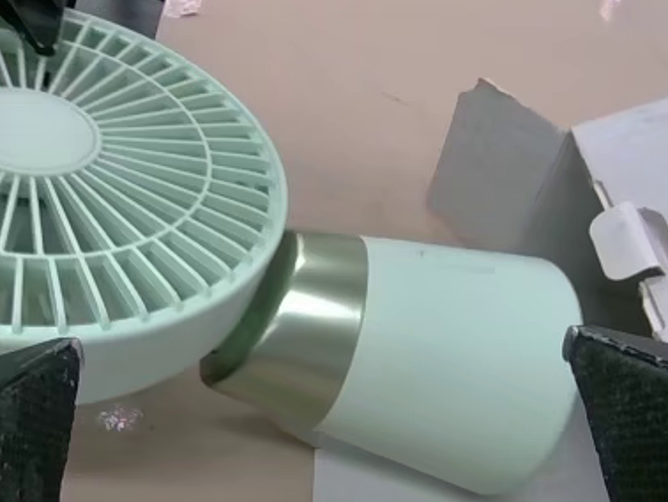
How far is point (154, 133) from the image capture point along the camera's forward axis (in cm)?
20.4

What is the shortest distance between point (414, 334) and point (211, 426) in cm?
9.0

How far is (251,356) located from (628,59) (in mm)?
469

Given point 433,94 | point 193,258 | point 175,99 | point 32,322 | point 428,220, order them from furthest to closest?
point 433,94 > point 428,220 > point 175,99 > point 193,258 > point 32,322

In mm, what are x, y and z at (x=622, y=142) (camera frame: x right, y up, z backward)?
(106, 40, -266)

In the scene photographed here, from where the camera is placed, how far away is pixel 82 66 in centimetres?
21.5

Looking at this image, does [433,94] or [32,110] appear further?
[433,94]

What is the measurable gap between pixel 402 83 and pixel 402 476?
286 mm

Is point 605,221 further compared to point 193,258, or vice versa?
point 605,221

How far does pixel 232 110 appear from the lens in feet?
0.72

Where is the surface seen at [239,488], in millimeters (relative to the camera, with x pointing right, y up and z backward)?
(-32, -81, -229)

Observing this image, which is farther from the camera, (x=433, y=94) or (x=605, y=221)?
(x=433, y=94)

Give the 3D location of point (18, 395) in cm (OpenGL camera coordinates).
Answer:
(-3.5, -1.6, -7.3)

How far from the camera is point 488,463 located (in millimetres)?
210

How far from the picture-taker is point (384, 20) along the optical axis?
1.727 ft

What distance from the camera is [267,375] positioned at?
19.8cm

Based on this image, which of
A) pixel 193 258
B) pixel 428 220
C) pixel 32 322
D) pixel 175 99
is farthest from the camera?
pixel 428 220

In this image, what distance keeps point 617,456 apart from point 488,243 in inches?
9.91

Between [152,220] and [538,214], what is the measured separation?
0.19m

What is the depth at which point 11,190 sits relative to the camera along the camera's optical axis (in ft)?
0.54

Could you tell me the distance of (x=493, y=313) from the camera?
20.7cm

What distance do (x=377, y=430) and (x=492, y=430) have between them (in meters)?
0.03

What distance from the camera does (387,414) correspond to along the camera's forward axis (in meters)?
0.20
